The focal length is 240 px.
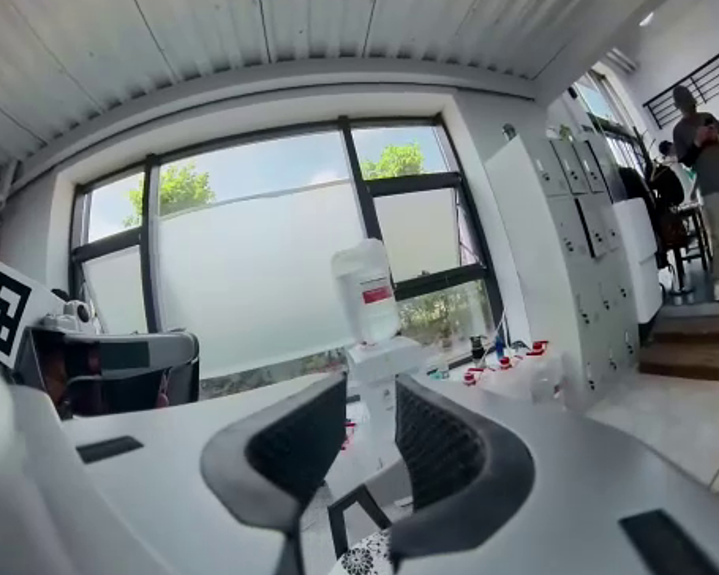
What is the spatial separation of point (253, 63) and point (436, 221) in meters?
1.886

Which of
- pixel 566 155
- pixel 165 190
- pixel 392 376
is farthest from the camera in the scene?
pixel 165 190

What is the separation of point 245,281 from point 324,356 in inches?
29.95

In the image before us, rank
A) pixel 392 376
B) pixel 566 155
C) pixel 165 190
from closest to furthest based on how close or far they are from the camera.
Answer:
pixel 392 376, pixel 566 155, pixel 165 190

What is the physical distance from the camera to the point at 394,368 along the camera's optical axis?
1014mm

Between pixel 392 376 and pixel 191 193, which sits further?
pixel 191 193

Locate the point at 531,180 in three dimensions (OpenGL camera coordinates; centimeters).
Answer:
(104.9, 62.9, -115.0)

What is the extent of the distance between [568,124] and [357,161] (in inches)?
100.71

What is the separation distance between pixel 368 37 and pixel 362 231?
1.458 metres

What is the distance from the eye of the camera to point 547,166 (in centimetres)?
112.8

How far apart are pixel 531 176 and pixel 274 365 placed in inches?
82.96

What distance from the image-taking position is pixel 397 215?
178.8cm

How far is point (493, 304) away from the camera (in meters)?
1.786

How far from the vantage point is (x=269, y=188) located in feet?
5.372

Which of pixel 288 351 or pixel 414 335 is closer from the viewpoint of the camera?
pixel 288 351

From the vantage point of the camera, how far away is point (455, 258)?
1.903 metres

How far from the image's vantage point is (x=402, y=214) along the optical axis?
5.888 feet

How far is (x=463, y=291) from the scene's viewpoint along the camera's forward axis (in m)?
1.890

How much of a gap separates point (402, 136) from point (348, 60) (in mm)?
783

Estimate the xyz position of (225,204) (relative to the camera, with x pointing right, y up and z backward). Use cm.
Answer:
(-101.0, 59.6, -158.9)

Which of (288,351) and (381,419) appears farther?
(288,351)

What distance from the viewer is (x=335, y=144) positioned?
1715 mm

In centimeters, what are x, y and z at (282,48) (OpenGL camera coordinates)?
(-57.0, 162.4, -113.5)
